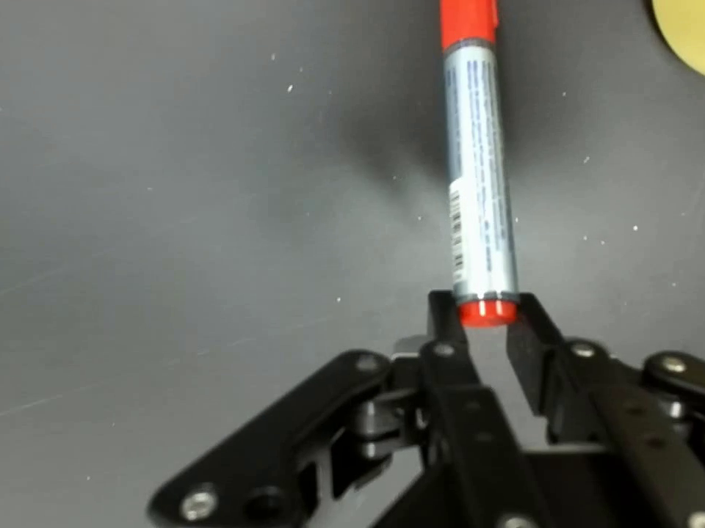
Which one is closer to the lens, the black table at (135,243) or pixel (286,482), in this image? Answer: pixel (286,482)
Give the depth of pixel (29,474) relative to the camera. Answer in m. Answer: 0.319 m
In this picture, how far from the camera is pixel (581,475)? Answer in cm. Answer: 8.7 cm
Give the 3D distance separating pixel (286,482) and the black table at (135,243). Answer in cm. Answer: 19.3 cm
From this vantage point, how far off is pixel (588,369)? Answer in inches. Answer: 4.5 in
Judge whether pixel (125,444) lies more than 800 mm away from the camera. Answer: no
